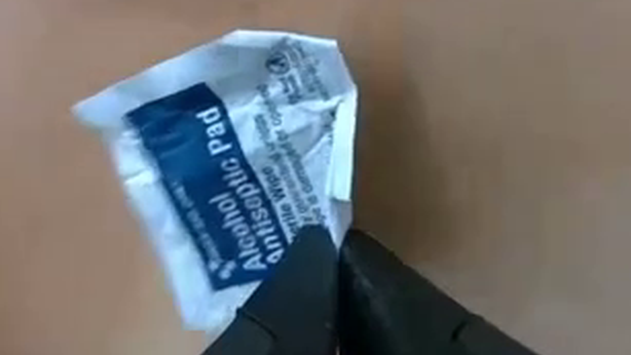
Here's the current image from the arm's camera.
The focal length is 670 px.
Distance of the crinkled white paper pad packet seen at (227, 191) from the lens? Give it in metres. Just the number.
0.111
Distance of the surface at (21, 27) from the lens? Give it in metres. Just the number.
0.111
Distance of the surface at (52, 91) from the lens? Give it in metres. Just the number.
0.114
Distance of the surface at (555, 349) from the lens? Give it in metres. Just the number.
0.116
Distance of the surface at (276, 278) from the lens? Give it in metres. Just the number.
0.084
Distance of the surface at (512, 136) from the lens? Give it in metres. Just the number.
0.105
